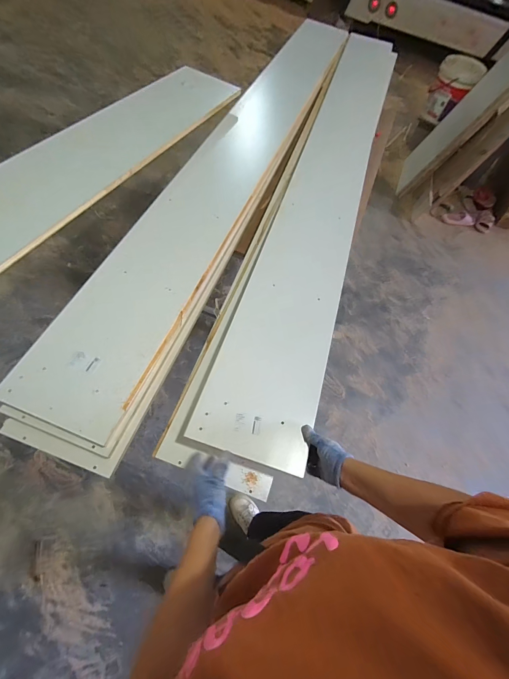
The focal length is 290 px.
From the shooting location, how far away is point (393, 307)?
1.503m

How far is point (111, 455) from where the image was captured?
57.8 centimetres

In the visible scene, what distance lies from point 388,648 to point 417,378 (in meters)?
1.355

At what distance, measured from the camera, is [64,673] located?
37.11 inches

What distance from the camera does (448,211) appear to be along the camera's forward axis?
165.0 centimetres

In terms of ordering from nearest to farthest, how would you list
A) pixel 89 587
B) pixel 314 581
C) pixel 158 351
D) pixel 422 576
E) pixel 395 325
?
pixel 422 576, pixel 314 581, pixel 158 351, pixel 89 587, pixel 395 325

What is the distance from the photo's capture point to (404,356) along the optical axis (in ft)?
4.607

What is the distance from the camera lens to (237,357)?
26.24 inches

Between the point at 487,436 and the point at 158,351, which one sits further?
the point at 487,436

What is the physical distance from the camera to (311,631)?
0.683ft

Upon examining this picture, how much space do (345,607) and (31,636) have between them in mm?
1314

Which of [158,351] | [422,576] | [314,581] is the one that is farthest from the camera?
[158,351]

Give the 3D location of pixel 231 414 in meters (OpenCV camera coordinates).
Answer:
(-0.046, 0.150, 0.591)

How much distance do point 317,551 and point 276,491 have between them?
1002mm

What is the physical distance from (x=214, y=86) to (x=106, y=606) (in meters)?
1.877

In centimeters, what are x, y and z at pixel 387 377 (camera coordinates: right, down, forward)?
(61.7, 17.8, 137.2)

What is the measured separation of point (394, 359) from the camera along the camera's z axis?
1.401 m

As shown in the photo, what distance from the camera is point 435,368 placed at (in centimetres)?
136.0

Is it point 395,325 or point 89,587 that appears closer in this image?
point 89,587

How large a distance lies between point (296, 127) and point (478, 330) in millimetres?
1189

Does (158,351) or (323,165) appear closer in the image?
(158,351)

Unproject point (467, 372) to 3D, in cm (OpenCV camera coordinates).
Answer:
(94.1, 14.4, 130.0)

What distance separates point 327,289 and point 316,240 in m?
0.169
